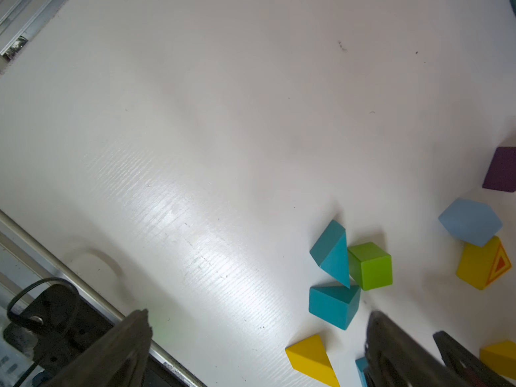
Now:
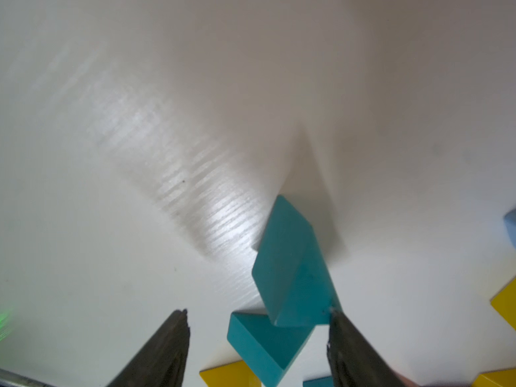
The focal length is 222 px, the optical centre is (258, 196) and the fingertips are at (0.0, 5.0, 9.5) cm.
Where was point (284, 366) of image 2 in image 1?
[348, 301]
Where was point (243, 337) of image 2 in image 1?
[320, 300]
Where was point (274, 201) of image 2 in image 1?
[326, 224]
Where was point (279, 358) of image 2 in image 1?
[343, 298]
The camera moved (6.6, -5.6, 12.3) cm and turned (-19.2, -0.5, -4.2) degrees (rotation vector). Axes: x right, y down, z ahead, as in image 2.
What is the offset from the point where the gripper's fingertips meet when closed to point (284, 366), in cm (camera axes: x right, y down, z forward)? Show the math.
Match in image 1: (348, 301)
Lens distortion: small
Without the rotation = (348, 301) rotated by (19.2, 0.5, 4.2) degrees = (337, 226)
Disparity in y = 226 − 366 = -140 px
Pixels from centre = 226 − 196 = 30 px
Depth = (focal length × move down − pixels from centre × move ahead) ÷ disparity = (222 × (-5.6) − 30 × 12.3) ÷ (-140) = (-1243.2 − 369) ÷ (-140) = -1612.2 ÷ (-140) = 11.5 cm
Right of the camera ≈ 1.4 cm
Down from the camera ≈ 8.2 cm
From the fingertips = (right, down, depth) − fingertips = (1.4, 8.2, 11.5) − (0.0, 5.0, 9.5) = (1.4, 3.2, 2.0) cm
If I closed now, would that point be between the fingertips? no
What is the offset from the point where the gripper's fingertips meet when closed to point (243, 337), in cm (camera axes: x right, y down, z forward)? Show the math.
Match in image 1: (320, 300)
Lens distortion: small
Without the rotation = (320, 300) rotated by (19.2, 0.5, 4.2) degrees = (312, 223)
Disparity in y = 223 − 337 = -114 px
Pixels from centre = 223 − 196 = 27 px
Depth = (focal length × move down − pixels from centre × move ahead) ÷ disparity = (222 × (-5.6) − 27 × 12.3) ÷ (-114) = (-1243.2 − 332.1) ÷ (-114) = -1575.3 ÷ (-114) = 13.8 cm
Right of the camera ≈ -0.9 cm
Down from the camera ≈ 8.2 cm
From the fingertips = (right, down, depth) − fingertips = (-0.9, 8.2, 13.8) − (0.0, 5.0, 9.5) = (-0.9, 3.2, 4.3) cm
If I closed now, would that point be between the fingertips? no
